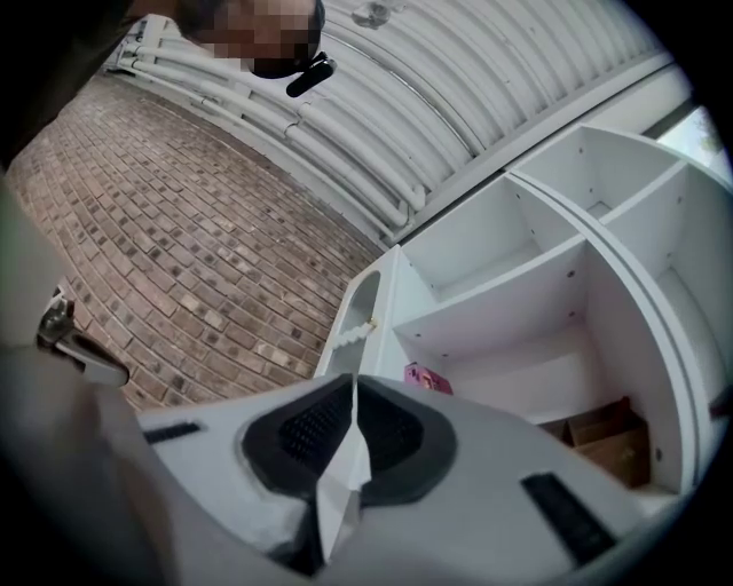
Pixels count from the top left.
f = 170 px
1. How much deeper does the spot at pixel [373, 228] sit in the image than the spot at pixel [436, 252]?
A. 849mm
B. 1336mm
A
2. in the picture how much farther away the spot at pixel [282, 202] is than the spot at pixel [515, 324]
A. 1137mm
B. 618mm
B
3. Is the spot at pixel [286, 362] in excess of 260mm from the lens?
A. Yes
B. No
A
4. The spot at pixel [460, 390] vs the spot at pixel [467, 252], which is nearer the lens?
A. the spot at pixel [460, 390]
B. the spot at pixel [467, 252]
A
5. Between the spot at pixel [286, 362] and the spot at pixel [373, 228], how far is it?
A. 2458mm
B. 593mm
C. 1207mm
C
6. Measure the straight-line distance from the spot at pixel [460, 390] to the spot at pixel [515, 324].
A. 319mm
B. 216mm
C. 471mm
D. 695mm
B
